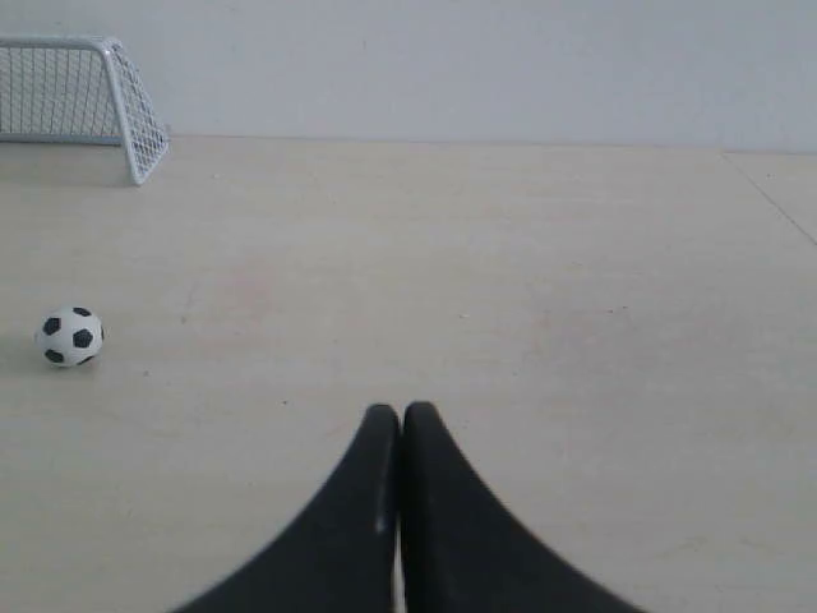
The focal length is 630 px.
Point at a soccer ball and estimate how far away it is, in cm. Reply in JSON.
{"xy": [72, 336], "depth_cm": 36.0}
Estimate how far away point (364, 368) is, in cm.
38.7
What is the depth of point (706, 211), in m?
0.57
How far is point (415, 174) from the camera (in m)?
0.61
